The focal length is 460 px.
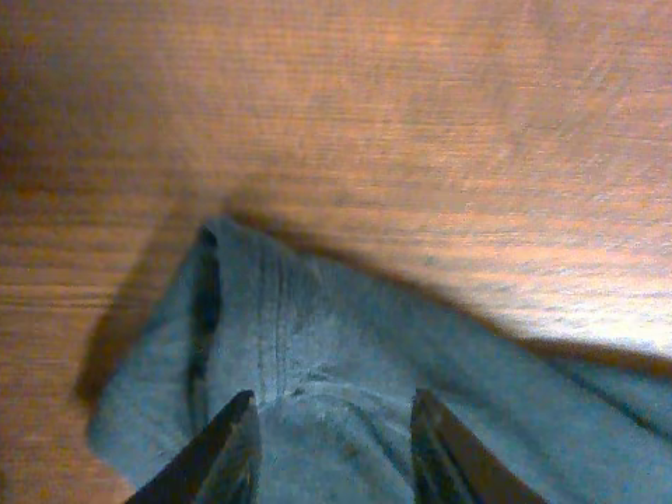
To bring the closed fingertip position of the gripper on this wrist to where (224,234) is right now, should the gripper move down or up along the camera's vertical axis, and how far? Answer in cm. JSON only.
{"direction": "up", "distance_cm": 3.9}

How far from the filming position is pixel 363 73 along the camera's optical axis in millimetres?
141

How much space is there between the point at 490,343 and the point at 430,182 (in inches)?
2.22

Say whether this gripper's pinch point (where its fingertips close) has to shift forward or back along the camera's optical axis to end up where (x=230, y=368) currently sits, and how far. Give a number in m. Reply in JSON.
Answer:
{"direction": "forward", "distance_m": 0.046}

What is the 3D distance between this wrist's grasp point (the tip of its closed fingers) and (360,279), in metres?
0.058

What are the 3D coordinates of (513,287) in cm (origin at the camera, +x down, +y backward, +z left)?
(1.2, -15.1, -5.9)

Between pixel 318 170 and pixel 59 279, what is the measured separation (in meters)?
0.090

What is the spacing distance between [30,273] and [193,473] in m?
0.117

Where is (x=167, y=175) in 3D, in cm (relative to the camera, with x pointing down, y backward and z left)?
(-2.4, -14.3, 5.3)

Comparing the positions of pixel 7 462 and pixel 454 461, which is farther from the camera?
pixel 7 462

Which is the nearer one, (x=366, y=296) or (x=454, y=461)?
(x=454, y=461)

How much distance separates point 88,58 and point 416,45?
0.100 m

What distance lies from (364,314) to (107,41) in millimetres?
115

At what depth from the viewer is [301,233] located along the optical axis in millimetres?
147

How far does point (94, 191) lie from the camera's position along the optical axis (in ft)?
0.468

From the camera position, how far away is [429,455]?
0.251 feet

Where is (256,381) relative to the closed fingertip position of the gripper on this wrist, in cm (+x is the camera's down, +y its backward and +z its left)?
(0.7, -4.7, 2.4)

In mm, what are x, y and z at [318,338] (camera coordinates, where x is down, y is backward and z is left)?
(27, -141, 5)

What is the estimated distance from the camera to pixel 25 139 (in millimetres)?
140

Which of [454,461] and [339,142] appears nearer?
[454,461]

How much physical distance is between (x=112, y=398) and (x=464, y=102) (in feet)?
0.485

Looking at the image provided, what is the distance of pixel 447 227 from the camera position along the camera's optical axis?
5.83 inches

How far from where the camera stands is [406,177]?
5.73 inches

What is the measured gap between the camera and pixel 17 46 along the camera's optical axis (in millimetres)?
137

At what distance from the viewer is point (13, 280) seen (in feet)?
0.475
